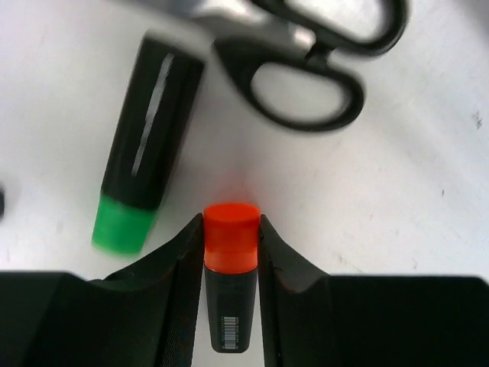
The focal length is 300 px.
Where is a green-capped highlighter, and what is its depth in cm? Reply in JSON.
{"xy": [166, 74], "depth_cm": 11.0}
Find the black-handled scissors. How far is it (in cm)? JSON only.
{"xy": [243, 53], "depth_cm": 11.0}
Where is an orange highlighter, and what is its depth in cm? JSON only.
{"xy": [231, 223], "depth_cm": 12.8}
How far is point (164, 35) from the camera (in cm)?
11.3
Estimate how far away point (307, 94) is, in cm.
12.3
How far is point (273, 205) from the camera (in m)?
0.153
